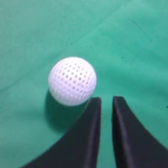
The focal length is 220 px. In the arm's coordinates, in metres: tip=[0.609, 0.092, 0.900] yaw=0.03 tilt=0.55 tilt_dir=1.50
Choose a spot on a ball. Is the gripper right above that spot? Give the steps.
Ball: at (72, 81)
Spot straight below the gripper: (101, 105)
Gap right in the image ≈ -0.023 m
Gap up in the image ≈ 0.021 m
Image right, in the arm's axes = (cos(yaw), sin(yaw)) = (cos(0.03), sin(0.03)) = (1.000, 0.030)
Image up, in the arm's axes = (-sin(yaw), cos(yaw)) = (-0.030, 1.000)
Move = gap right × image right + gap up × image up = -0.023 × (1.000, 0.030) + 0.021 × (-0.030, 1.000) = (-0.024, 0.020) m
Target = tip + move = (0.609, 0.092) + (-0.024, 0.020) = (0.585, 0.112) m
Distance to move = √((-0.024)² + 0.020²) = 0.031 m
Lined up (within 0.02 m)? 0.031 ≥ 0.02, so no
